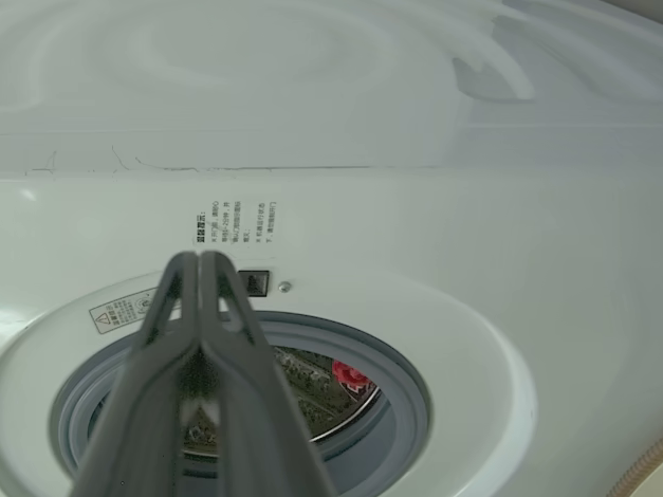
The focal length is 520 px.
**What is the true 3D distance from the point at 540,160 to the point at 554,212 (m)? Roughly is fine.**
That's roughly 0.04m.

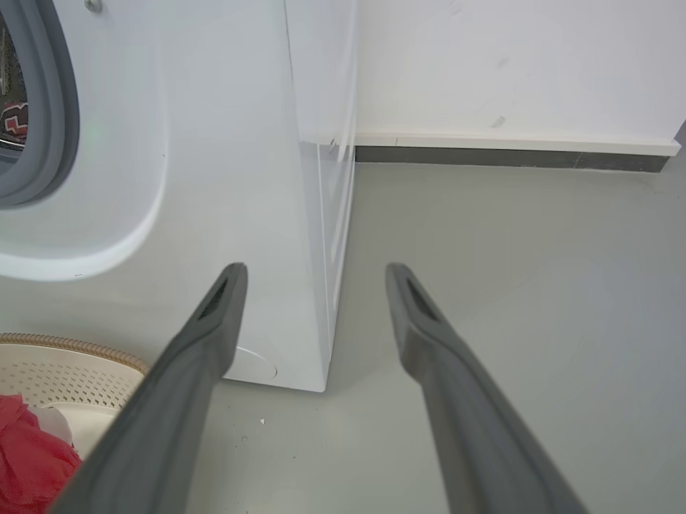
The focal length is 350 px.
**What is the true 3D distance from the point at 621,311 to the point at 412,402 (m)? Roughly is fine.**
That's roughly 0.37m.

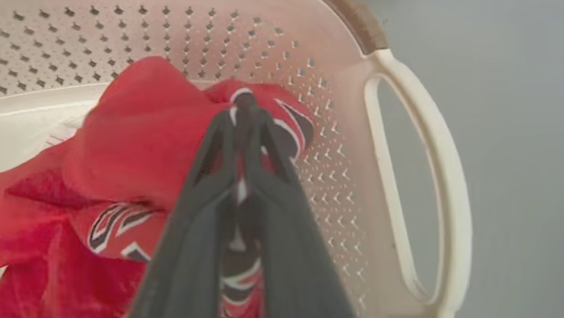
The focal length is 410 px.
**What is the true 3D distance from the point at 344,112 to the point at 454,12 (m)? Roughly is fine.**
That's roughly 0.23m.

